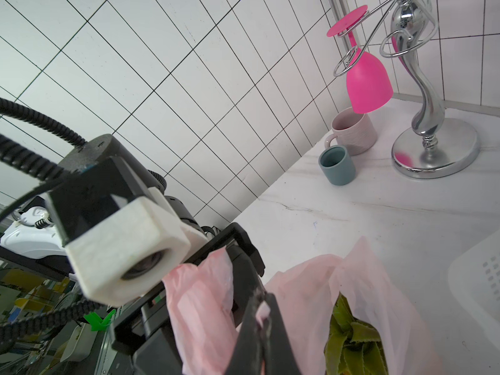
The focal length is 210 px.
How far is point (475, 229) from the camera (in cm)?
34.0
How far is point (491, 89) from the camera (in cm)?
43.1
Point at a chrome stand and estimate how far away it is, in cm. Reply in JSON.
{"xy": [427, 157], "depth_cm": 43.8}
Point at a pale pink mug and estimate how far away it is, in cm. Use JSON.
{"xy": [354, 132], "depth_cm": 53.7}
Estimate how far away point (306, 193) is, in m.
0.612
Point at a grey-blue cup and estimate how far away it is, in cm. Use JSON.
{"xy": [339, 166], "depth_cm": 50.7}
